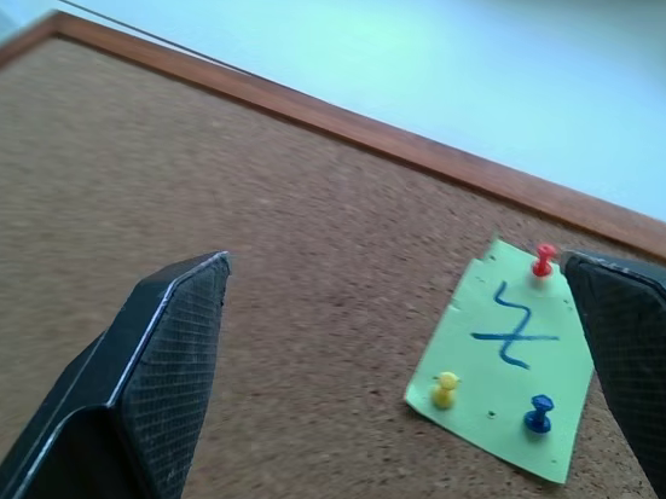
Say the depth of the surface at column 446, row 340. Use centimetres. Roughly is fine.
17 cm
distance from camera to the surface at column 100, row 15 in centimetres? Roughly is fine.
29 cm
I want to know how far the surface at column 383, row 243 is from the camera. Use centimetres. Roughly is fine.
19 cm
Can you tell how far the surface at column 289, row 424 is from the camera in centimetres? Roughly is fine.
15 cm
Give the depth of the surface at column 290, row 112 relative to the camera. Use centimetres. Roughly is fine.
24 cm
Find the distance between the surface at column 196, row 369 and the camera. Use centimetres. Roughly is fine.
8 cm
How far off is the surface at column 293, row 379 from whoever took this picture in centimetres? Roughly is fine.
16 cm
